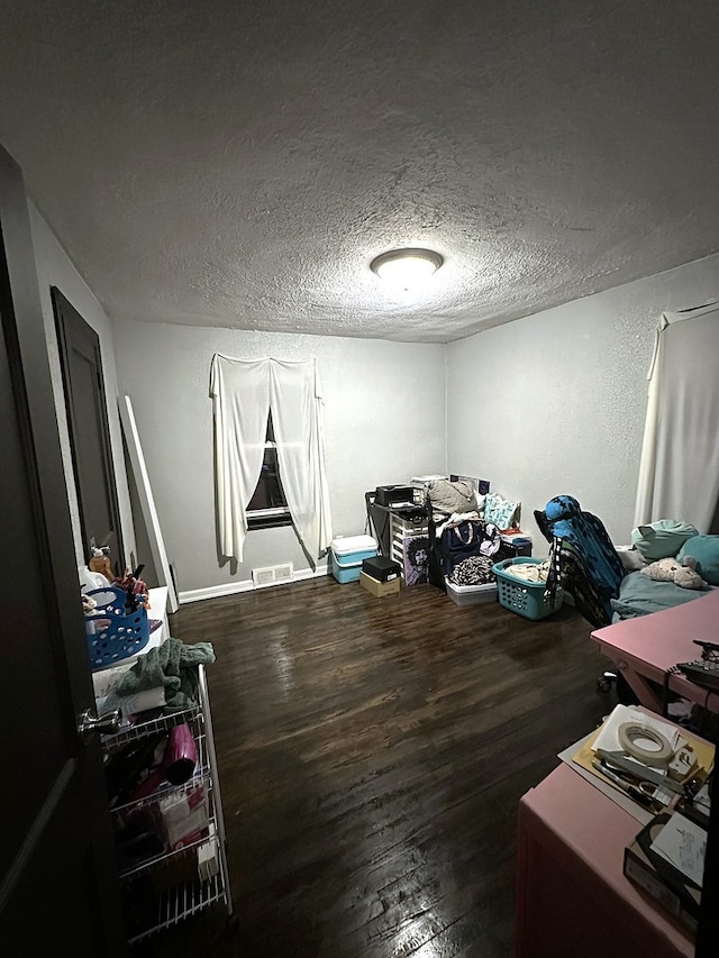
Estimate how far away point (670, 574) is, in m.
2.160
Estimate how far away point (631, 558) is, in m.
2.488
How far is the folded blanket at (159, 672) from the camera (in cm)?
126.3
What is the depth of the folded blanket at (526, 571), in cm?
306.3
